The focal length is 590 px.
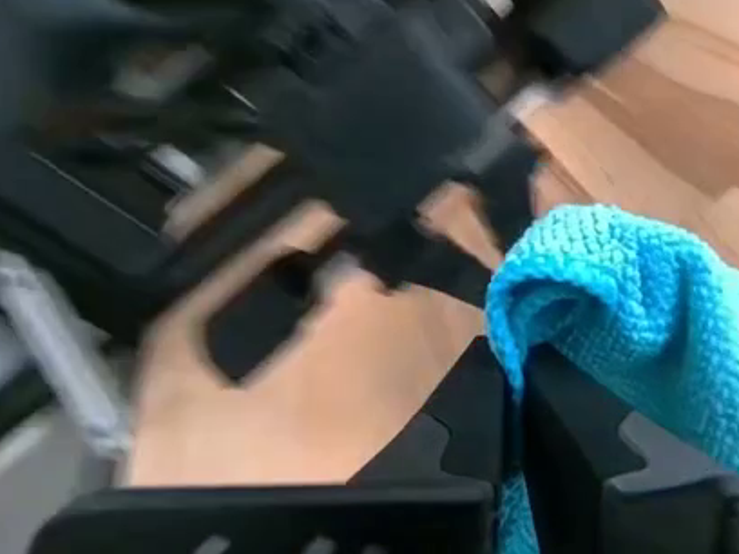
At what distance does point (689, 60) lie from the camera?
272mm

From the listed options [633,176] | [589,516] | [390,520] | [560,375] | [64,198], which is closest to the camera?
[390,520]

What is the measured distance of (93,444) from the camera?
41.3 centimetres

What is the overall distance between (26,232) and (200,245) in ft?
0.372

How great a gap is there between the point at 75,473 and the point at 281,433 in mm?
200

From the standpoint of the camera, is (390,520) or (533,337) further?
(533,337)

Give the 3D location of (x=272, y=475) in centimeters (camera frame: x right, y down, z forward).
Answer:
(-4.5, 9.6, 29.5)

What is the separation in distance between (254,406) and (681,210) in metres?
0.244

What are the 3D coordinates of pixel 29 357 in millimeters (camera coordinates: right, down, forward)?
(-281, 67, 538)

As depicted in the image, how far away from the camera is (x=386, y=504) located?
35mm

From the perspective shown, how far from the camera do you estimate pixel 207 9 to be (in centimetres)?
14.1

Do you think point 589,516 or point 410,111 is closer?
point 589,516

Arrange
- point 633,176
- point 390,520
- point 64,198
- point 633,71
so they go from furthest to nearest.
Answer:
1. point 64,198
2. point 633,71
3. point 633,176
4. point 390,520

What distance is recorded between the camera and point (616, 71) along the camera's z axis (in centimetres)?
30.3

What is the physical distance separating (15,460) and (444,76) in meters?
0.518

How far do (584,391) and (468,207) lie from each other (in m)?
0.247

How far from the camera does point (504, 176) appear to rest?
0.189m

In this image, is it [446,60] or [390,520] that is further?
[446,60]

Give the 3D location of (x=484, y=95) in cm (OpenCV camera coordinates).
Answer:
(2.8, -4.4, 13.6)

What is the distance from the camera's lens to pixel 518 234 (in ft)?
0.622

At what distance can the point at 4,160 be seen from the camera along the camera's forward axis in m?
0.412

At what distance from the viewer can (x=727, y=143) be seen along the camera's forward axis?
22.7 cm

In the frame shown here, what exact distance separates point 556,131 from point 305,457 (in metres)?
0.212
